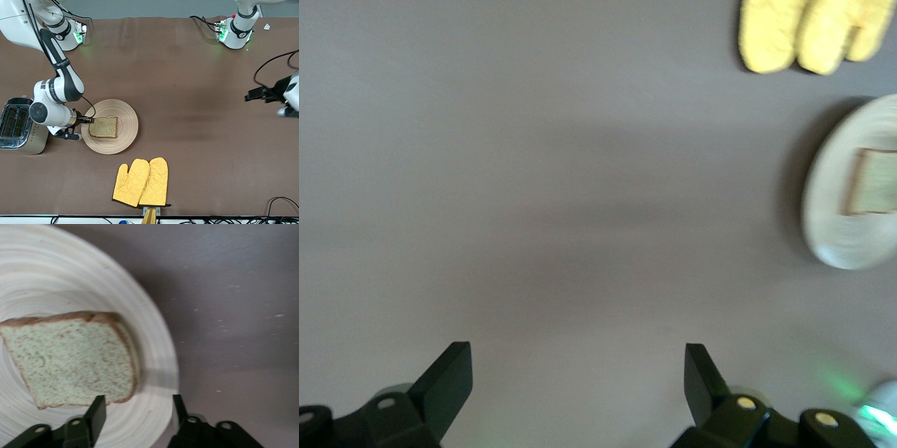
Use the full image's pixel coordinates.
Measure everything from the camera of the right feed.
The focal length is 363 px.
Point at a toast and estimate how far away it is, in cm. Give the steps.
Pixel: (877, 182)
Edges: (869, 148), (869, 212)
Span in pixels = 212 − 148 = 64 px
Real span ≈ 11.8 cm
Depth = focal length × real span ÷ span in pixels = 363 × 11.8 ÷ 64 = 66.9 cm
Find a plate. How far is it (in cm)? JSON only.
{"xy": [834, 234], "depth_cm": 63.8}
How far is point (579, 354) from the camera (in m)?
0.573
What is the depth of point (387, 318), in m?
0.460
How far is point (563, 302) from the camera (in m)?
0.534
